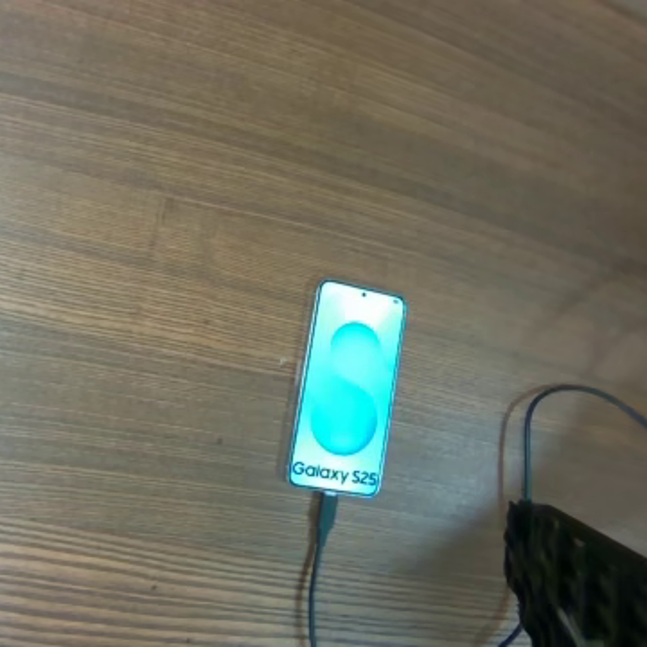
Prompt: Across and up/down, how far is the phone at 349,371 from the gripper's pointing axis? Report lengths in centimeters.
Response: You'd move 7.4 cm right and 14.0 cm down.

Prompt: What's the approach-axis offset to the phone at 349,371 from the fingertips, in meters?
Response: Roughly 0.289 m ahead of the tips.

